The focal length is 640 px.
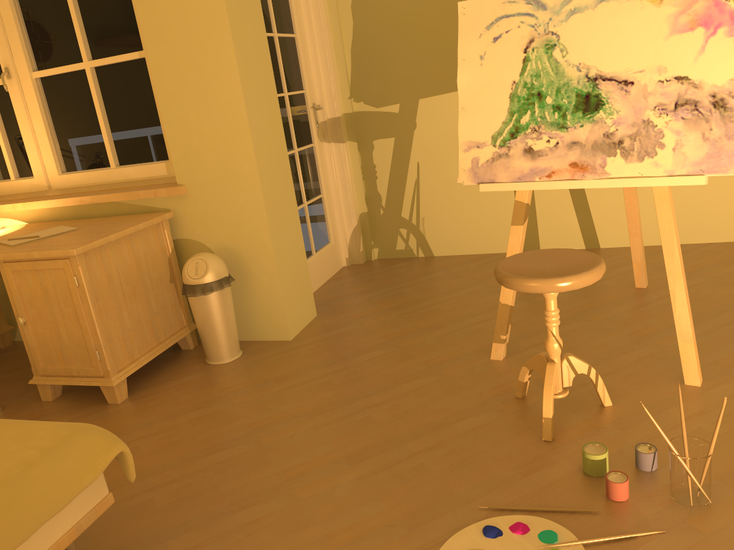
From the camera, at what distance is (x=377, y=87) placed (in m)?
4.09

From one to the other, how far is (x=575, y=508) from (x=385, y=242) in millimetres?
2846

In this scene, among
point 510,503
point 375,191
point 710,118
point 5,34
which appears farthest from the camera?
point 375,191

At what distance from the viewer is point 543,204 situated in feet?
13.1

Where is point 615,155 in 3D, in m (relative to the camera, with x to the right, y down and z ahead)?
(0.88, -0.42, 2.25)

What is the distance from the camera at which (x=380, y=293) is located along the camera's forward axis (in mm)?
3748

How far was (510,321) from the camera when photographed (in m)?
2.66

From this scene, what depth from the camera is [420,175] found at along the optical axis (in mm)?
4185

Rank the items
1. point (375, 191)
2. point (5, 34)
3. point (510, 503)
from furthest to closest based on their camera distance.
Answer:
point (375, 191) → point (5, 34) → point (510, 503)

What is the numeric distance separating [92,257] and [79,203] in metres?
0.75

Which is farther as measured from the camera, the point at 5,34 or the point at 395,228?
the point at 395,228

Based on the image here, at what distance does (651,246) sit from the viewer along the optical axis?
384cm

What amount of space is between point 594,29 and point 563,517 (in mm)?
1636

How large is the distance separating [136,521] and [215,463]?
33 cm

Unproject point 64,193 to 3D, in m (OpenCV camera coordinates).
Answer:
(-1.70, -0.46, 3.59)

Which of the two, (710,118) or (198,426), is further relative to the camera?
(198,426)

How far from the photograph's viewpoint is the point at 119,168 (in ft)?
11.1

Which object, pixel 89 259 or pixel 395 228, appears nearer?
pixel 89 259

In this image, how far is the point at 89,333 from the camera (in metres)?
2.71

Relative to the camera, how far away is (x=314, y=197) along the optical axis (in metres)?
4.05

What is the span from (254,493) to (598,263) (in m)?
1.30

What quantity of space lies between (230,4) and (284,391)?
5.62ft

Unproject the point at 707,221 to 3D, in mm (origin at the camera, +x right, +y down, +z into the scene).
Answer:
(1995, -313, 3721)
